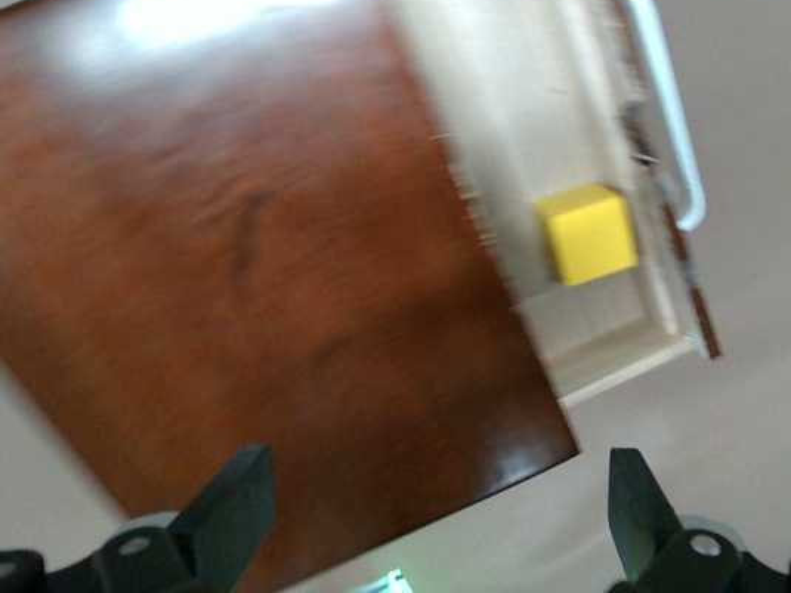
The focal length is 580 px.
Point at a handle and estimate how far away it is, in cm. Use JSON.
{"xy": [642, 9], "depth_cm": 48.9}
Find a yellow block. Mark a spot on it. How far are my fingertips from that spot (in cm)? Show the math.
Where the fingertips would meet: pixel (441, 461), depth ≈ 16.4 cm
Yellow block: pixel (586, 219), depth ≈ 36.6 cm
Forward = object depth - fingertip depth = 36.6 - 16.4 = 20.2 cm
Right of the fingertips ≈ 7.9 cm
Down from the fingertips ≈ -7.8 cm
Total distance = sqrt(forward^2 + right^2 + down^2) = sqrt(20.2^2 + 7.9^2 + (-7.8)^2) = 23.0 cm
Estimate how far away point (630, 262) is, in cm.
37.7
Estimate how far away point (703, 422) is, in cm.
62.7
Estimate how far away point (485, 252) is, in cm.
31.2
